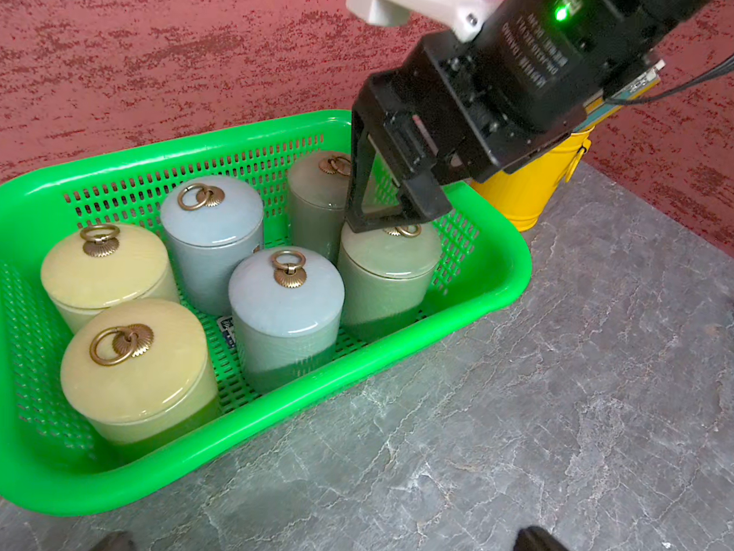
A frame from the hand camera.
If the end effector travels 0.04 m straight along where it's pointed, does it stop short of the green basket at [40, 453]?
Yes
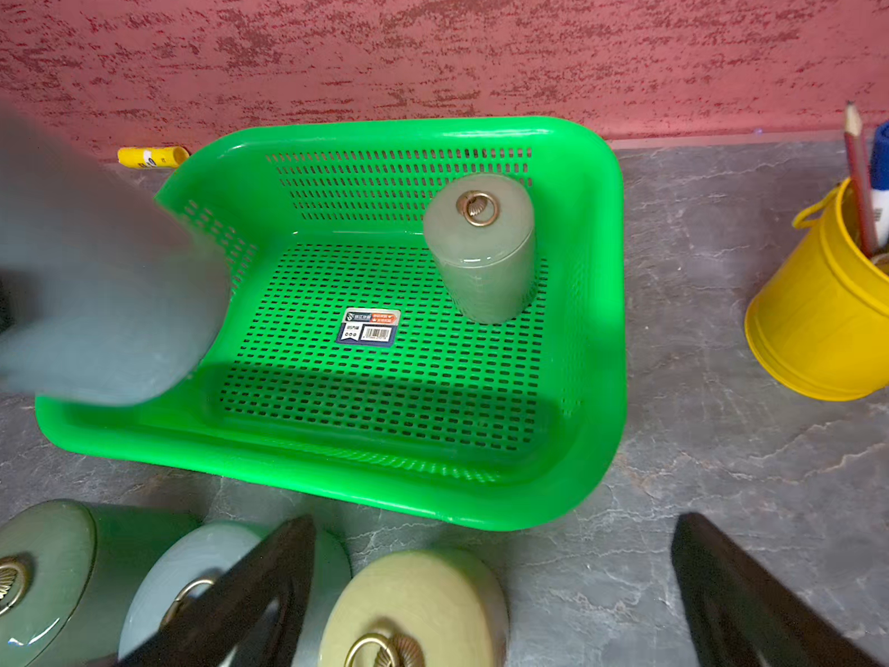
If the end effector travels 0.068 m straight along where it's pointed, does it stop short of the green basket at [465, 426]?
Yes
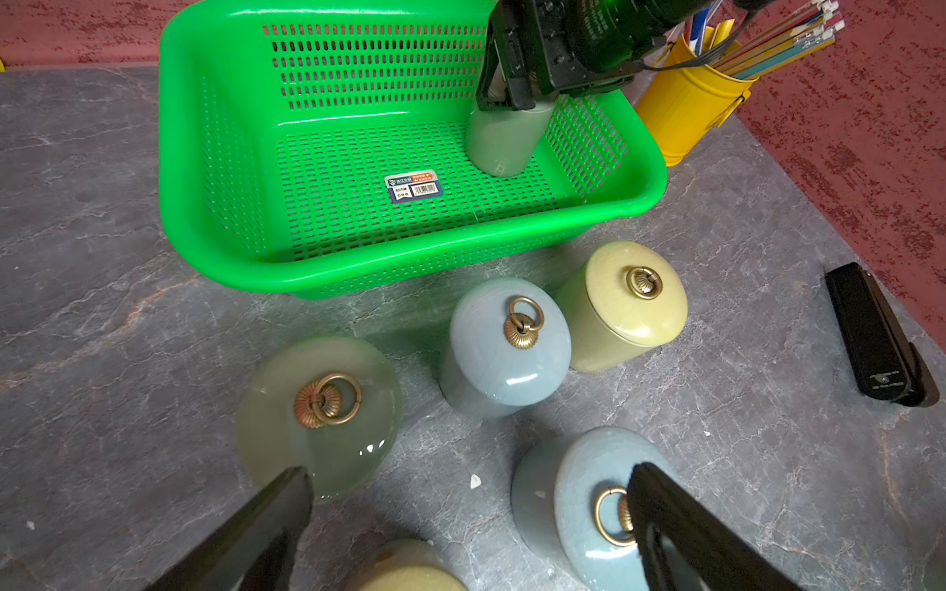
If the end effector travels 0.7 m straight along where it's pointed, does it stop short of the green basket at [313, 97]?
No
